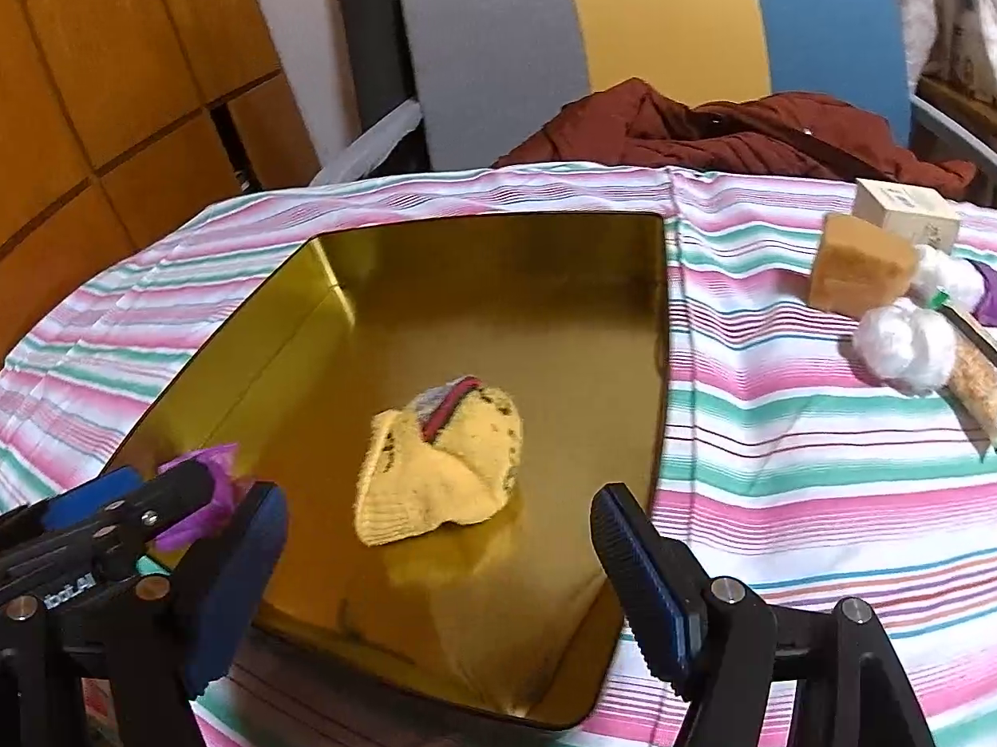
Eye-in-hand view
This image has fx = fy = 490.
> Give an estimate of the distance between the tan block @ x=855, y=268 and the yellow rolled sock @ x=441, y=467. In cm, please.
About 26.2 cm.
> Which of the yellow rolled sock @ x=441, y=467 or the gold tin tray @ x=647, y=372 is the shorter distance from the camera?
The yellow rolled sock.
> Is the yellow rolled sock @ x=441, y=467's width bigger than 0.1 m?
No.
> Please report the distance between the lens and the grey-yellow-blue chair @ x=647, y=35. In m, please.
About 0.734 m.
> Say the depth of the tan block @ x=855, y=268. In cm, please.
About 20.8 cm.
